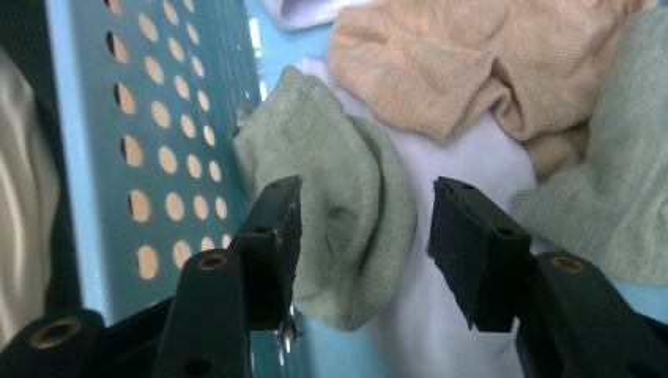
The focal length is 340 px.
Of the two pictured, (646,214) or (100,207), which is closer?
(100,207)

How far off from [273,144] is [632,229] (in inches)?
5.08

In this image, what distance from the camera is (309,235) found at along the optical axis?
10.7 cm

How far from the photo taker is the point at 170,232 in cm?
10.2

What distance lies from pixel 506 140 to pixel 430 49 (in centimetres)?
4.6

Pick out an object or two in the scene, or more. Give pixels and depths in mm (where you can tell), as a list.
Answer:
- white sock [463,158]: 128 mm
- tan sock [463,63]: 127 mm
- green sock [347,219]

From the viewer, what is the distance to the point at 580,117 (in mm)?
131

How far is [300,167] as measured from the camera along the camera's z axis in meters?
0.12

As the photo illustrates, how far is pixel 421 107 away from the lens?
0.400 feet

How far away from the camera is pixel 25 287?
6.79 inches

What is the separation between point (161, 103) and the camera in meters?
0.11

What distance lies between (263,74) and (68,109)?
0.09m

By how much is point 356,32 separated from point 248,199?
8.6 cm

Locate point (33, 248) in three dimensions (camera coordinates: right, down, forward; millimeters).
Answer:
(-155, 31, 176)

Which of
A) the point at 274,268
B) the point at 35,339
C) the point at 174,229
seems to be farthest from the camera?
the point at 174,229

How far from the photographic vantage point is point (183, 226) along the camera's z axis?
0.11 metres

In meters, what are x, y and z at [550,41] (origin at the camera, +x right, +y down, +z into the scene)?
(0.086, -0.058, 0.134)
